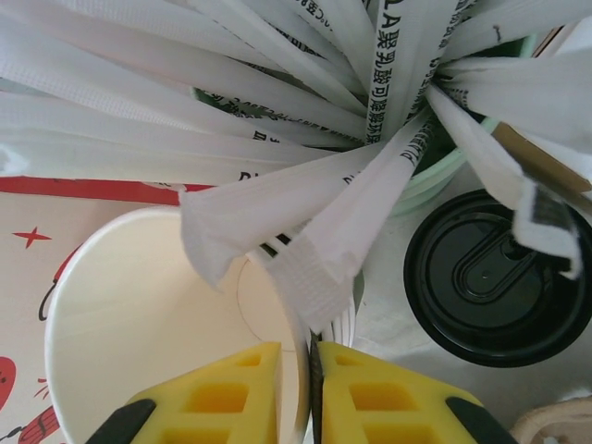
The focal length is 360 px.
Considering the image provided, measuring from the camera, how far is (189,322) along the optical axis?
0.155m

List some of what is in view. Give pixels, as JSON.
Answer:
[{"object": "white stirrers", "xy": [305, 199]}, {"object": "pale green holder", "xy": [444, 171]}]

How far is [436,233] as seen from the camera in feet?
0.633

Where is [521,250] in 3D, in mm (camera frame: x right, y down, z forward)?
(123, 14, 194)

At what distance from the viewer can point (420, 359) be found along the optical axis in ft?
0.796

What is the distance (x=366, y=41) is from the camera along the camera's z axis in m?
0.098

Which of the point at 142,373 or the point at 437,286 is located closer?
the point at 142,373

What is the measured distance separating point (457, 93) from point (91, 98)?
92mm

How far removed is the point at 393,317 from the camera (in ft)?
0.816

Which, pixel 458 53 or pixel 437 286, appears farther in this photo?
pixel 437 286

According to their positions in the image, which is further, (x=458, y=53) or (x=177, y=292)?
(x=177, y=292)

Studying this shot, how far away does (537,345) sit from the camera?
0.585 ft

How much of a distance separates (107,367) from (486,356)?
6.84 inches

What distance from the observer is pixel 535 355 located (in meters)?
0.177

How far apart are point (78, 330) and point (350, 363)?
0.092 meters

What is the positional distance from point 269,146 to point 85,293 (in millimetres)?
77

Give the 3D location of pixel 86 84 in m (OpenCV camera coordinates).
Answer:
(-0.046, -0.031, 0.080)

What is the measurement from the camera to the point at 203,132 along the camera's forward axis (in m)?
0.096
